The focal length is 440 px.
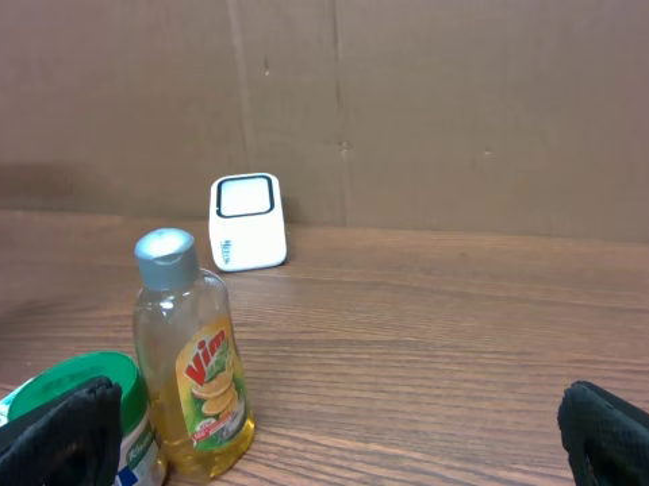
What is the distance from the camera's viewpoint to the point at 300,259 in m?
0.571

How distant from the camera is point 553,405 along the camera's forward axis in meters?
0.320

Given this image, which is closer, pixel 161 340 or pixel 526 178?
pixel 161 340

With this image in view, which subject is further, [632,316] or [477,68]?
[477,68]

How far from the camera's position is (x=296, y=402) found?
0.347 meters

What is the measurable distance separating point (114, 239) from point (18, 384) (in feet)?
1.033

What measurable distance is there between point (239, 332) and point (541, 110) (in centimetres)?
43.4

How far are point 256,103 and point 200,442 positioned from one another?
1.546ft

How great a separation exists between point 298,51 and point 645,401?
53.0 centimetres

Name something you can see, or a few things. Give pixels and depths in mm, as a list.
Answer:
- cardboard wall (532, 108): 516 mm

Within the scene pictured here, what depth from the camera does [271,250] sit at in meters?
0.541

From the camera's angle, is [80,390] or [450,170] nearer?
[80,390]

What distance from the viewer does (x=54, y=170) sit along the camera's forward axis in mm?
789

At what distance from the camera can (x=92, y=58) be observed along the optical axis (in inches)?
26.38

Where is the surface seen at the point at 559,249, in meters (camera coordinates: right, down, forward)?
(0.302, 0.008, 0.545)

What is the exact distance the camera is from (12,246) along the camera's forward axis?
0.676 m

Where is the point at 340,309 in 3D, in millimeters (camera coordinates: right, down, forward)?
(17, 70, 460)

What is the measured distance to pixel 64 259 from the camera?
0.623m
